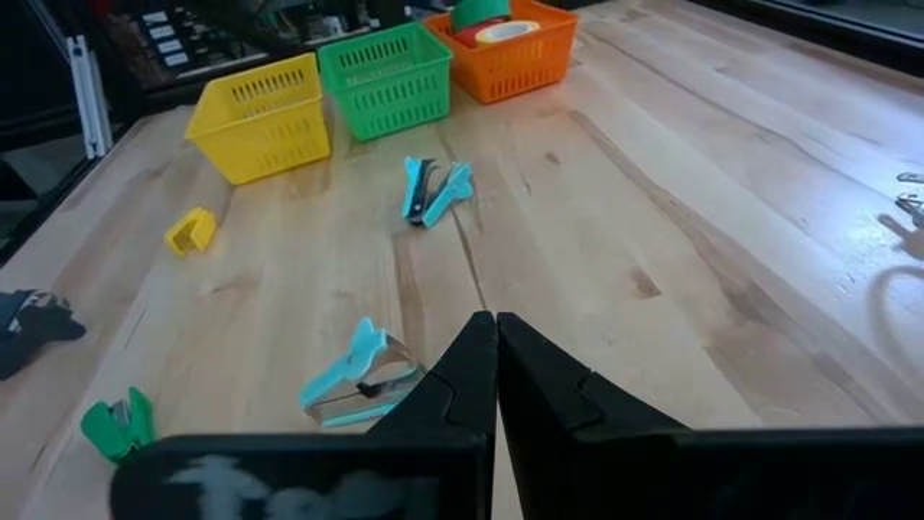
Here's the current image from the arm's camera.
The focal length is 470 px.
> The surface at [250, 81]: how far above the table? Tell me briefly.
The surface at [250, 81] is 4.5 cm above the table.
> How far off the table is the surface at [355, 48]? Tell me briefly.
Measured up from the table, the surface at [355, 48] is at 4.5 cm.
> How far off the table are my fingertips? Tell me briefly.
To bring its tips level with the table, the hand must descend 9.5 cm.
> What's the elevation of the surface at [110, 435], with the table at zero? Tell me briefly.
Measured up from the table, the surface at [110, 435] is at 1.7 cm.
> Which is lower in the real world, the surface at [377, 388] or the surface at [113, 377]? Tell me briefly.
The one that's lower is the surface at [113, 377].
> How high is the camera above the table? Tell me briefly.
The lens's height over the table is 18.1 cm.
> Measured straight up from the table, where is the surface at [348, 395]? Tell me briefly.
Measured up from the table, the surface at [348, 395] is at 2.4 cm.
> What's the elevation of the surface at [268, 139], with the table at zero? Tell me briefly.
Relative to the table, the height of the surface at [268, 139] is 3.4 cm.
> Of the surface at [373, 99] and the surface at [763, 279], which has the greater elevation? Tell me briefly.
Of the surface at [373, 99] and the surface at [763, 279], the surface at [373, 99] is higher.
